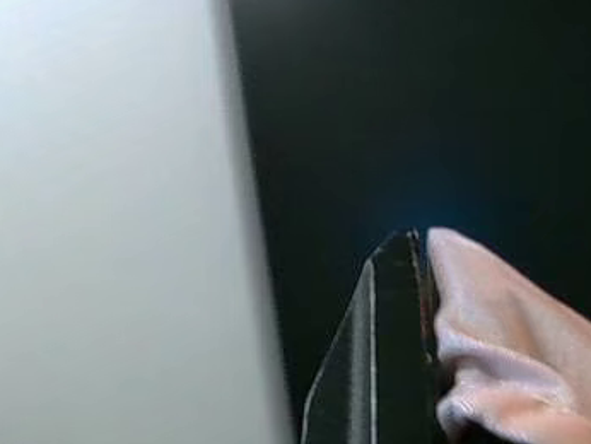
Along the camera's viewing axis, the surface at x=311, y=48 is seventy-nine centimetres out.
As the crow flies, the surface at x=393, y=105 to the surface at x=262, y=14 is nineteen centimetres.
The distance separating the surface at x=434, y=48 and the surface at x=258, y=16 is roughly twenty-one centimetres.
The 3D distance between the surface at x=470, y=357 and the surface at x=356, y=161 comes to seventy-one centimetres.
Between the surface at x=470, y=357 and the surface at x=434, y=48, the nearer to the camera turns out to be the surface at x=470, y=357.
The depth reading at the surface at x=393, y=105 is seventy-seven centimetres.
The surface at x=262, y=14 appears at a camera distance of eighty-two centimetres.
